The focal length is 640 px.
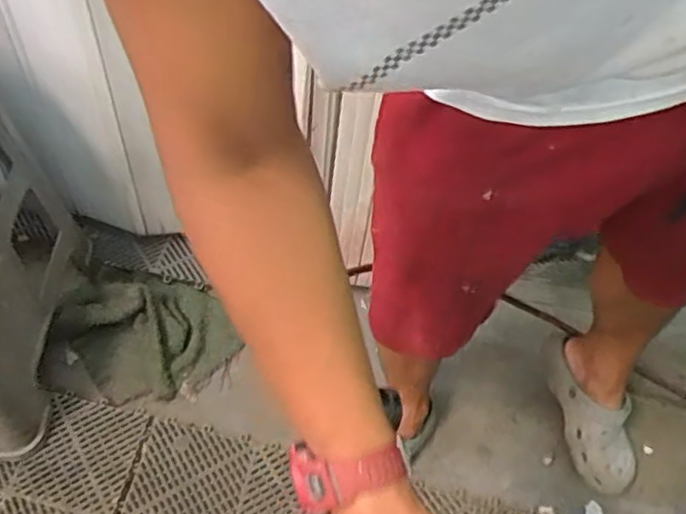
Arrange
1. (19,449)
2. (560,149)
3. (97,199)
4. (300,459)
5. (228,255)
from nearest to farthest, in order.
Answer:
(228,255) → (300,459) → (560,149) → (19,449) → (97,199)

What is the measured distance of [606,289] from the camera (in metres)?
0.972

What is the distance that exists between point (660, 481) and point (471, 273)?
805 mm

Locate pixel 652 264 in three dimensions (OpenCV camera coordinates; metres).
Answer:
(0.356, 0.010, 0.804)

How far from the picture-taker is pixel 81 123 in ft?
3.574

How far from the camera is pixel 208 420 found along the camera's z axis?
45.87 inches

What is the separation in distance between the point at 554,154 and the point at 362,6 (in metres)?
0.356

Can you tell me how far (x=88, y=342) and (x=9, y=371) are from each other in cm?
27.6

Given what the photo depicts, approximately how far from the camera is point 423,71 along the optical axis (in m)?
0.318

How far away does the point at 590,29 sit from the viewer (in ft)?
1.086

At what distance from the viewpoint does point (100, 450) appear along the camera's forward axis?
110.0cm

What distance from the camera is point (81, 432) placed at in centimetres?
111.8

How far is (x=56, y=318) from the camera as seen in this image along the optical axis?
117.7 centimetres

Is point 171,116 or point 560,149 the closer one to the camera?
point 171,116

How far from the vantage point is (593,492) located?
1178 mm

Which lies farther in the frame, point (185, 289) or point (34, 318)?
point (185, 289)

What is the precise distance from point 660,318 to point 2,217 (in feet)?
3.304

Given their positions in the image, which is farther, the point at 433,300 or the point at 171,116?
the point at 433,300

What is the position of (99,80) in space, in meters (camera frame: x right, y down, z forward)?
(-0.394, -0.285, 1.006)

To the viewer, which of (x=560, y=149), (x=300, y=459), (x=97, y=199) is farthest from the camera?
(x=97, y=199)

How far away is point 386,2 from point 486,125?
0.321 metres

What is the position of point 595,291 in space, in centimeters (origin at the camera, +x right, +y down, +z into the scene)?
(36.4, 5.3, 99.3)

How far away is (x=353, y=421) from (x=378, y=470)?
3.4 cm
